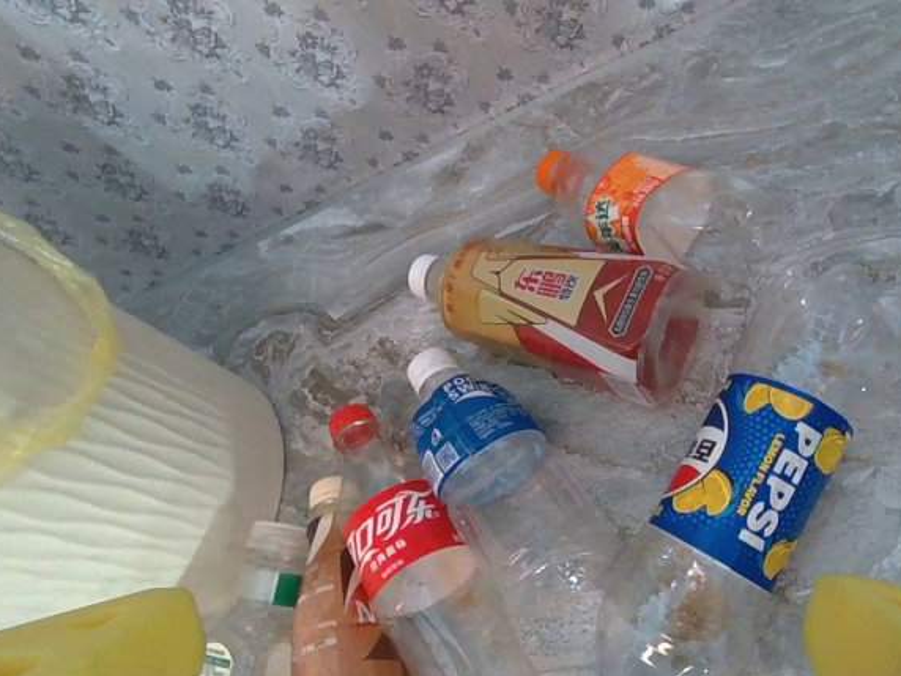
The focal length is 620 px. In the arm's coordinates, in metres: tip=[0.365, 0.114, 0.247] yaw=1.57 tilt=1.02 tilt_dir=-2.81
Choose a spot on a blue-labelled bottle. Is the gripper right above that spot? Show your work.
Blue-labelled bottle: pixel (479, 434)
Going straight down, the gripper lands at: (741, 666)
Offset right in the image ≈ -0.100 m
Offset up in the image ≈ 0.111 m
Image right, in the arm's axes = (cos(yaw), sin(yaw)) = (cos(1.57), sin(1.57)) = (0.001, 1.000)
Image up, in the arm's axes = (-sin(yaw), cos(yaw)) = (-1.000, 0.001)
Move = offset right × image right + offset up × image up = -0.100 × (0.001, 1.000) + 0.111 × (-1.000, 0.001) = (-0.111, -0.100) m
Target = tip + move = (0.365, 0.114) + (-0.111, -0.100) = (0.254, 0.014) m
Length of the move = √((-0.111)² + (-0.100)²) = 0.149 m
Lined up (within 0.02 m)? 0.149 ≥ 0.02, so no
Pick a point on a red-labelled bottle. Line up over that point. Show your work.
Red-labelled bottle: pixel (404, 544)
Going straight down, the gripper lands at: (741, 666)
Offset right in the image ≈ -0.145 m
Offset up in the image ≈ 0.061 m
Image right, in the arm's axes = (cos(yaw), sin(yaw)) = (cos(1.57), sin(1.57)) = (0.001, 1.000)
Image up, in the arm's axes = (-sin(yaw), cos(yaw)) = (-1.000, 0.001)
Move = offset right × image right + offset up × image up = -0.145 × (0.001, 1.000) + 0.061 × (-1.000, 0.001) = (-0.061, -0.145) m
Target = tip + move = (0.365, 0.114) + (-0.061, -0.145) = (0.304, -0.031) m
Length of the move = √((-0.061)² + (-0.145)²) = 0.157 m
Lined up before moving (within 0.02 m)? 0.157 ≥ 0.02, so no
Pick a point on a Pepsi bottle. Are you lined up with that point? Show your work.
Pepsi bottle: pixel (747, 505)
Going straight down, the gripper lands at: (741, 666)
Offset right in the image ≈ 0.019 m
Offset up in the image ≈ 0.056 m
Image right, in the arm's axes = (cos(yaw), sin(yaw)) = (cos(1.57), sin(1.57)) = (0.001, 1.000)
Image up, in the arm's axes = (-sin(yaw), cos(yaw)) = (-1.000, 0.001)
Move = offset right × image right + offset up × image up = 0.019 × (0.001, 1.000) + 0.056 × (-1.000, 0.001) = (-0.056, 0.019) m
Target = tip + move = (0.365, 0.114) + (-0.056, 0.019) = (0.309, 0.133) m
Length of the move = √((-0.056)² + 0.019²) = 0.059 m
Lined up (within 0.02 m)? 0.059 ≥ 0.02, so no
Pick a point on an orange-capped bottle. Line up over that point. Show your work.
Orange-capped bottle: pixel (637, 197)
Going straight down, the gripper lands at: (741, 666)
Offset right in the image ≈ -0.002 m
Offset up in the image ≈ 0.225 m
Image right, in the arm's axes = (cos(yaw), sin(yaw)) = (cos(1.57), sin(1.57)) = (0.001, 1.000)
Image up, in the arm's axes = (-sin(yaw), cos(yaw)) = (-1.000, 0.001)
Move = offset right × image right + offset up × image up = -0.002 × (0.001, 1.000) + 0.225 × (-1.000, 0.001) = (-0.225, -0.002) m
Target = tip + move = (0.365, 0.114) + (-0.225, -0.002) = (0.140, 0.112) m
Length of the move = √((-0.225)² + (-0.002)²) = 0.225 m
Lined up before moving (within 0.02 m)? 0.225 ≥ 0.02, so no
